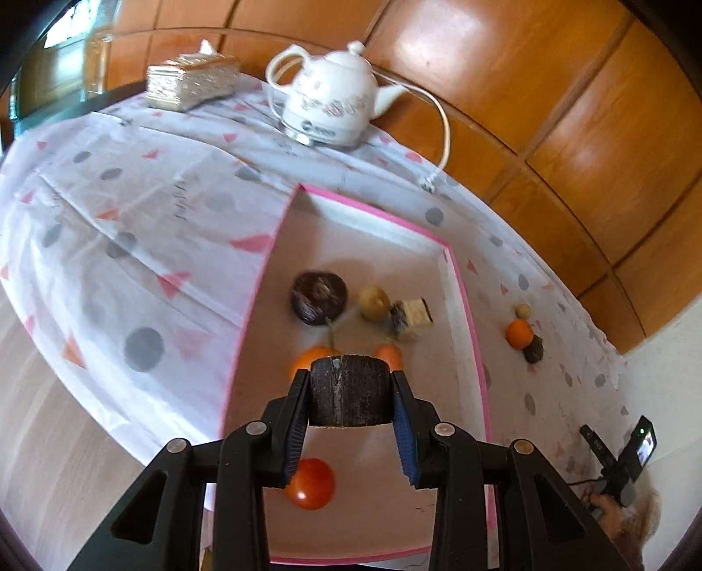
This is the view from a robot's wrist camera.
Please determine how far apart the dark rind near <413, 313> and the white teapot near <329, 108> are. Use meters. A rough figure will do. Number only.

0.34

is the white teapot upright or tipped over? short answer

upright

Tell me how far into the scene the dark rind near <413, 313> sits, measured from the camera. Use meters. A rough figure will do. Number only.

0.21

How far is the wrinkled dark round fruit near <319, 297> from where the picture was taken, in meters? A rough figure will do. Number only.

0.19

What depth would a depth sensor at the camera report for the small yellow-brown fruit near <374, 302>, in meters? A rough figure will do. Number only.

0.21

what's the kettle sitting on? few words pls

a table with a patterned cloth

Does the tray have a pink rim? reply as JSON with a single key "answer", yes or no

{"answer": "yes"}

